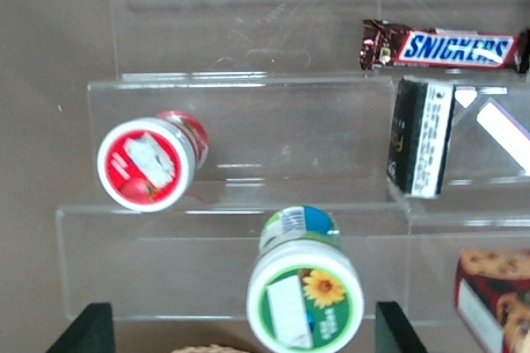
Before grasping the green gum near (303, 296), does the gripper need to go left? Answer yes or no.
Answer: no
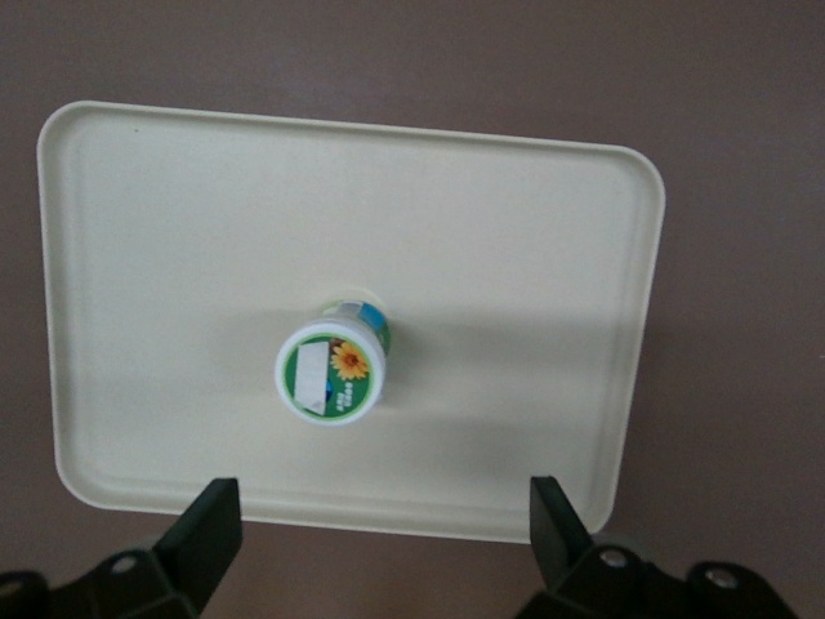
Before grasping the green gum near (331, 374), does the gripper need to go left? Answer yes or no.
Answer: yes
